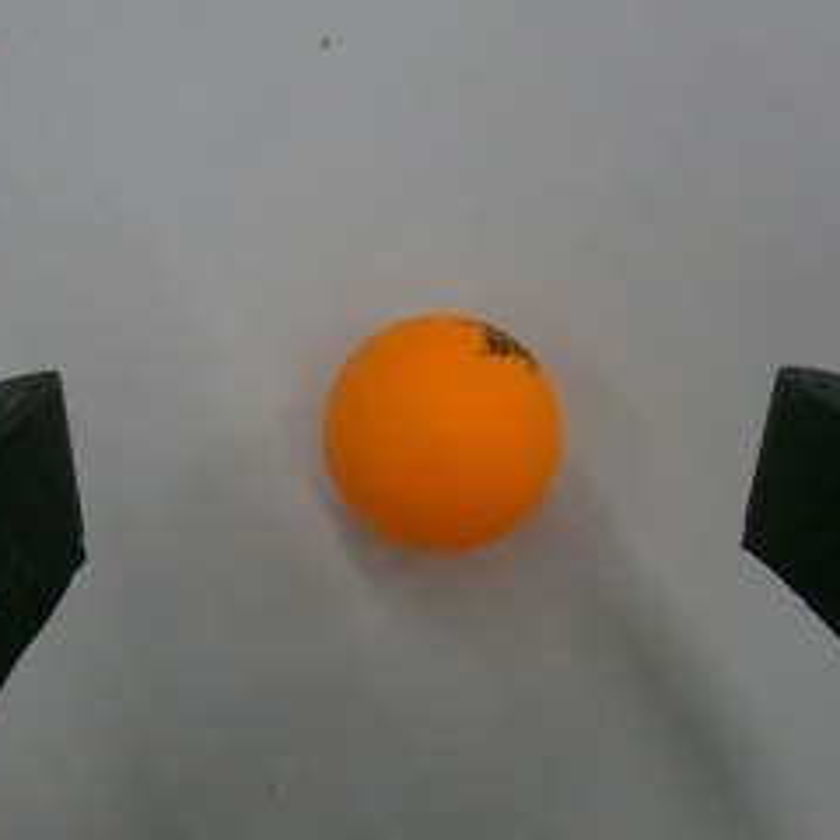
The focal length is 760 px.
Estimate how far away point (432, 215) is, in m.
0.162
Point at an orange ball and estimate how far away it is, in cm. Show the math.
Location: (439, 411)
Endpoints: (323, 434), (558, 434)
Size in pixels = 558 - 323 = 235 px
True size ≈ 3.8 cm
Distance = focal length * true size / size in pixels = 760 * 3.8 / 235 = 12.3 cm
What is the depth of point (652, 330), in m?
0.153
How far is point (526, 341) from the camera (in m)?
0.155
